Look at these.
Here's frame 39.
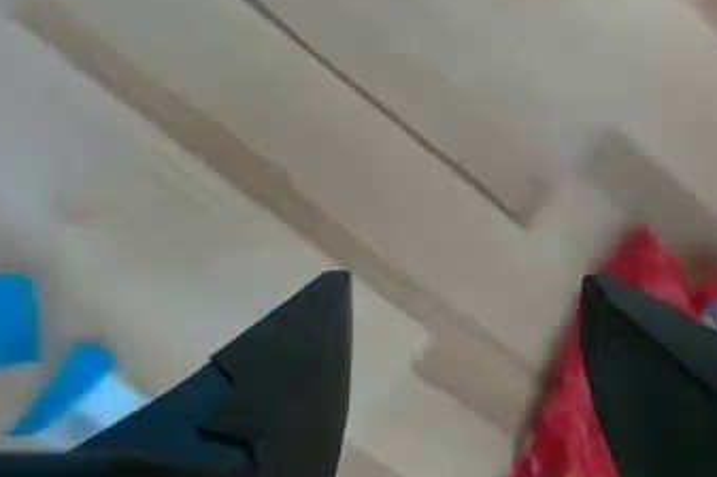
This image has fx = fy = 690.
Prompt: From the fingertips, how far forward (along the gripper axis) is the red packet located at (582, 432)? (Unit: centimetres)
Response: 8.5 cm.

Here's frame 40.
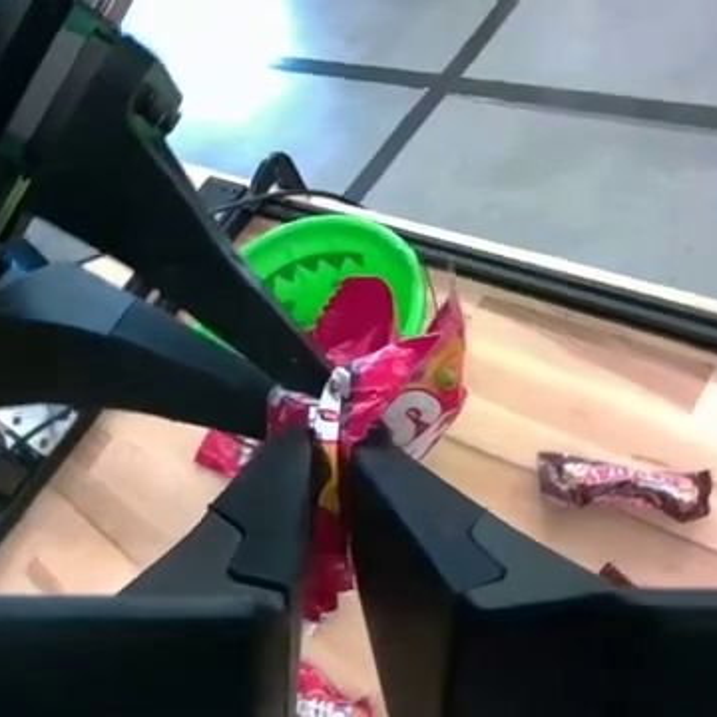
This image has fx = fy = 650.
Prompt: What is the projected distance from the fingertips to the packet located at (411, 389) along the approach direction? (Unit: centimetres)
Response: Around 1.0 cm to go.

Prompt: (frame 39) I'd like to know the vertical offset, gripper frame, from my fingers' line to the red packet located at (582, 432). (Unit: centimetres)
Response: Estimate: 9.4 cm down.

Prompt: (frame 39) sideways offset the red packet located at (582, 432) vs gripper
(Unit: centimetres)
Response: It's 4.1 cm right.

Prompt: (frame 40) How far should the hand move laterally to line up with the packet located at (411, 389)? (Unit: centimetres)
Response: Probably 1.3 cm right.

